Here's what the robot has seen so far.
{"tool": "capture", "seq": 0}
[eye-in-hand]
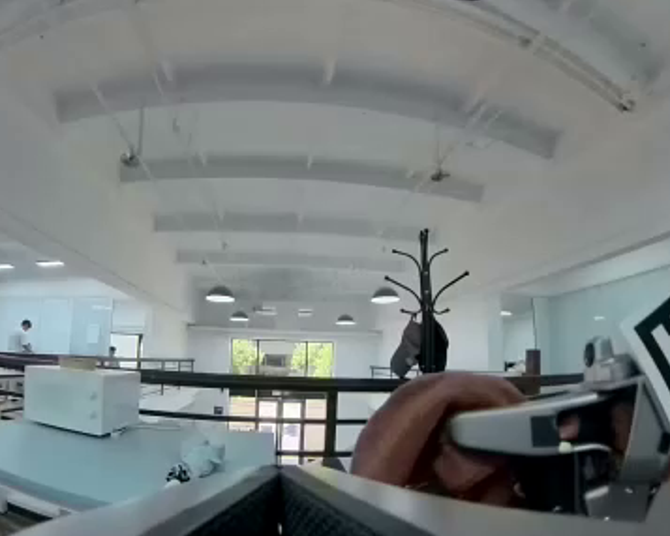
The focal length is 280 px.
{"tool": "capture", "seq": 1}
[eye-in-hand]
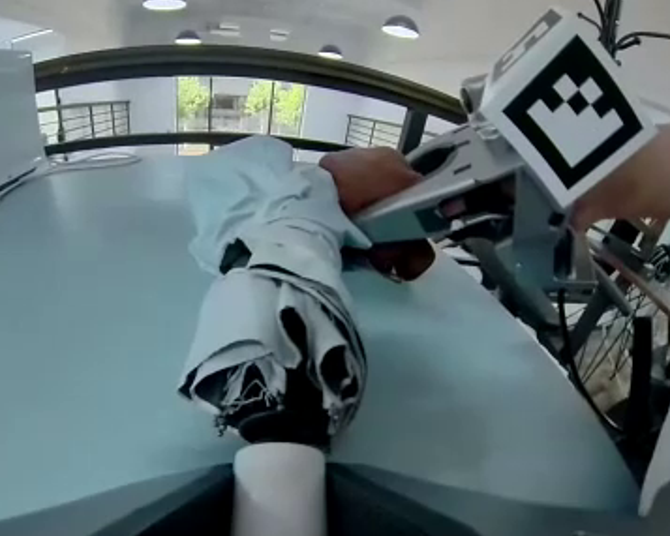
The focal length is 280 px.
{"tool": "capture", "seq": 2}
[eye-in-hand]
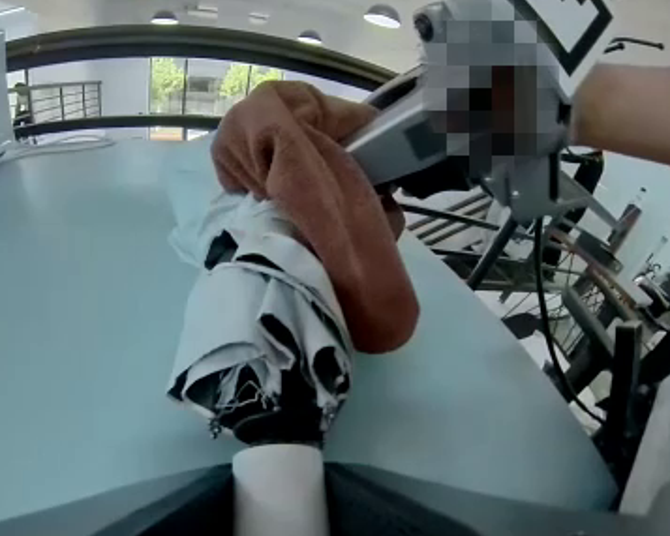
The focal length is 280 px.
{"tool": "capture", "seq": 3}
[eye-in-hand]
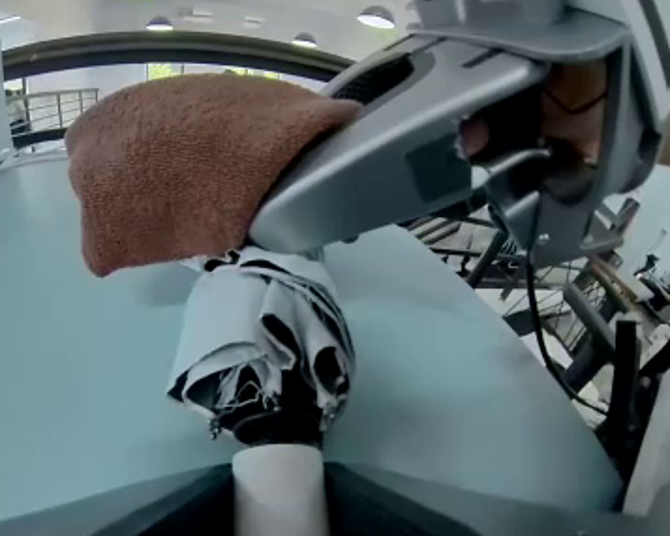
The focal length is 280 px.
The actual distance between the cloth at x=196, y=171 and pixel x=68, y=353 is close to 0.12 m.
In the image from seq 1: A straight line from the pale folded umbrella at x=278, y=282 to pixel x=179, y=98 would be 6.26 m long.
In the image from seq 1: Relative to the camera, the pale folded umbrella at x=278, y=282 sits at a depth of 0.10 m.
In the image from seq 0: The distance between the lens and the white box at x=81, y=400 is 0.75 m.
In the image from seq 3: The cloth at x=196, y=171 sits 0.09 m from the camera.
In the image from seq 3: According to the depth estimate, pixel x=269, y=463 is 0.07 m from the camera.
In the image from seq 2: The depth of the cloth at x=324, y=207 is 0.12 m.
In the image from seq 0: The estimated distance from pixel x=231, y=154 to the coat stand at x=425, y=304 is 3.60 m.
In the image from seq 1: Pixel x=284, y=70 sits 0.68 m from the camera.
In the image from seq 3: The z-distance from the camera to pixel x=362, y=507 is 0.06 m.
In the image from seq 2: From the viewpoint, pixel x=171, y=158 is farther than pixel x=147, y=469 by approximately 0.36 m.
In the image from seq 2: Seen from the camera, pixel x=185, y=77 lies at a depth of 4.30 m.
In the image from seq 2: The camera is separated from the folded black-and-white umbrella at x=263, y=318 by 0.09 m.
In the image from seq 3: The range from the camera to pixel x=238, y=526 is 0.06 m.
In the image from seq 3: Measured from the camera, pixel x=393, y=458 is 0.12 m away.
